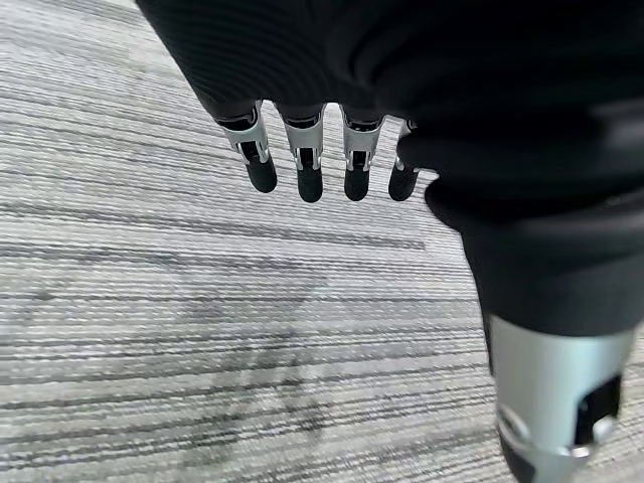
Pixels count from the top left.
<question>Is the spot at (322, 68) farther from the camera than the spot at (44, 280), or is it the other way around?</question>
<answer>the spot at (44, 280)</answer>
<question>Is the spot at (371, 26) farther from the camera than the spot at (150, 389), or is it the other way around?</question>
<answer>the spot at (150, 389)</answer>
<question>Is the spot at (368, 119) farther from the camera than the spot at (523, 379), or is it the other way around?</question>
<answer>the spot at (368, 119)</answer>
